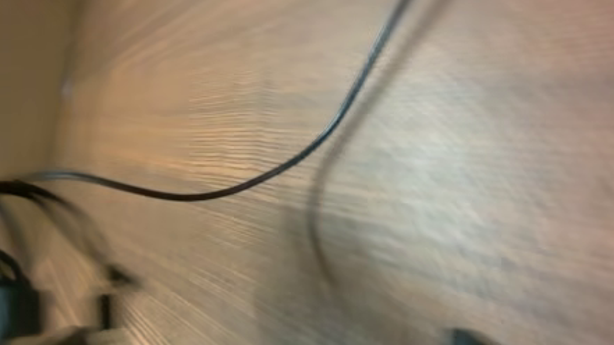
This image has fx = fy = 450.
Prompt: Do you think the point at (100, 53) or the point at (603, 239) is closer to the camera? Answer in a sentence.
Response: Of the two, the point at (100, 53) and the point at (603, 239), the one nearest the camera is the point at (603, 239).

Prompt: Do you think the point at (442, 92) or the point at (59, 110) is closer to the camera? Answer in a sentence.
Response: Of the two, the point at (442, 92) and the point at (59, 110), the one nearest the camera is the point at (442, 92).

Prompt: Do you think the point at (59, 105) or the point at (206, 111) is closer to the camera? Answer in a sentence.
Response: Of the two, the point at (59, 105) and the point at (206, 111), the one nearest the camera is the point at (206, 111).

